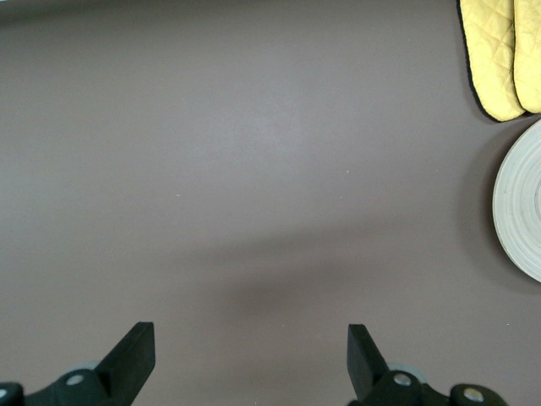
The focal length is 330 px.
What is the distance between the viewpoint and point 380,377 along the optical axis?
111 millimetres

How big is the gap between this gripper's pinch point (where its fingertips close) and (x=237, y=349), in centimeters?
43.9

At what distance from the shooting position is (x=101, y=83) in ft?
1.71

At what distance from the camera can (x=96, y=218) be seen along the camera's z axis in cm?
54.1

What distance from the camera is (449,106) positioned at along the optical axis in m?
0.52

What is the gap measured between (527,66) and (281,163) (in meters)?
0.39

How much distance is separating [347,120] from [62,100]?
458 millimetres

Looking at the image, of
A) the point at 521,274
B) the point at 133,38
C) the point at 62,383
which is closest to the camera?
the point at 62,383

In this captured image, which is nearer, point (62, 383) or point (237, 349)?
point (62, 383)

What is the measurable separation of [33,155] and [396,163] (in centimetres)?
59.4

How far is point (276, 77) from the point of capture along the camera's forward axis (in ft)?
1.70

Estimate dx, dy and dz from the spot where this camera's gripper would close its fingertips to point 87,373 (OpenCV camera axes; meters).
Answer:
(-0.051, -0.007, -0.056)

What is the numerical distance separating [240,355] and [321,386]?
0.15 m

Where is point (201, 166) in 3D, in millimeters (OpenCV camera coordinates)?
(-116, -65, 531)

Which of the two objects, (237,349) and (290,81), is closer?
(290,81)

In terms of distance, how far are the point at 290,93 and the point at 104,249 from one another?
40.1cm

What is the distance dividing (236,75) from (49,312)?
20.03 inches

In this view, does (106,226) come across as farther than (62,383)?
Yes

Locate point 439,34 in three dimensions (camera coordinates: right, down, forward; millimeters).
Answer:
(261, -271, 511)

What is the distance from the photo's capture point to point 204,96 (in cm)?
52.1

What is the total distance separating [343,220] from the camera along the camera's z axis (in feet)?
1.77

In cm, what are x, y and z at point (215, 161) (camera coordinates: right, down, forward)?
(-9.2, -7.4, 53.0)

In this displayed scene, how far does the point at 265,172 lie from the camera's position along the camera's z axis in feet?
1.74

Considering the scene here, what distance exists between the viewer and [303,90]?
520 mm

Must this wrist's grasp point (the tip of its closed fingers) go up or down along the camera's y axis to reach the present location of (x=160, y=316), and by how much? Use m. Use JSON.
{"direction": "down", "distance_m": 0.125}

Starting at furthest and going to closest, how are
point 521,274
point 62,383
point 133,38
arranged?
point 521,274 → point 133,38 → point 62,383

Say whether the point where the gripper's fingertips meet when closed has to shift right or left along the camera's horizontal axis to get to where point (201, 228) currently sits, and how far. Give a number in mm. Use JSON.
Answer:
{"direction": "left", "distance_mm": 108}
